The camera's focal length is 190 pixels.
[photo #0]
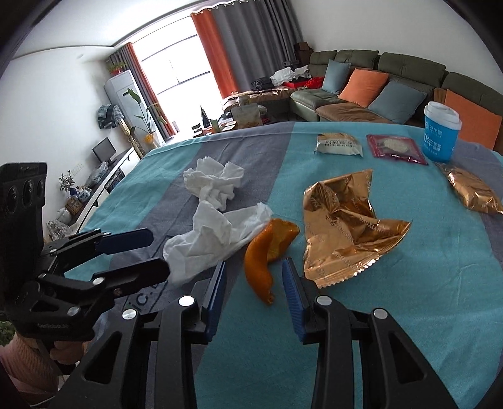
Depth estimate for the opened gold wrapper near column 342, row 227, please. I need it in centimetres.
13.5 cm

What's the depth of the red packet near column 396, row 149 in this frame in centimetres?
19.2 cm

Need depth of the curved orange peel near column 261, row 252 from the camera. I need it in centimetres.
13.2 cm

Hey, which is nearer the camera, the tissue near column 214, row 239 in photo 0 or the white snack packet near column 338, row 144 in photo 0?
The tissue

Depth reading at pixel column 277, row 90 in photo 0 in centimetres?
203.2 cm

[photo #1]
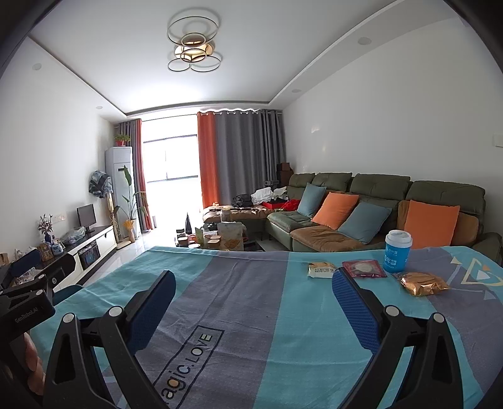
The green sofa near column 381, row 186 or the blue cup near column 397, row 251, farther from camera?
The green sofa

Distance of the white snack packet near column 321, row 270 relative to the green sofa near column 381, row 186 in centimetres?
149.9 cm

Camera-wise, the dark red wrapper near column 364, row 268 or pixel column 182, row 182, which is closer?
The dark red wrapper near column 364, row 268

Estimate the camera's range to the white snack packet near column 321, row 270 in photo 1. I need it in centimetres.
34.1 cm

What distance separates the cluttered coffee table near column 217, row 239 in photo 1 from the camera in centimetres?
114.1 cm

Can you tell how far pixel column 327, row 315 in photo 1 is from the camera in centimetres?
23.2 cm

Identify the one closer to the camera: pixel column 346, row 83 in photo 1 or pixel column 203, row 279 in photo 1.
Pixel column 203, row 279 in photo 1

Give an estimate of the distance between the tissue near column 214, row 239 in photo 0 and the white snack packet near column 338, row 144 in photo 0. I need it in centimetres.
18.7 cm

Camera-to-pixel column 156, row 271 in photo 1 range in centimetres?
37.1 cm

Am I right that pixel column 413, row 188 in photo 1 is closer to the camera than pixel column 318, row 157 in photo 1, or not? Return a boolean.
True

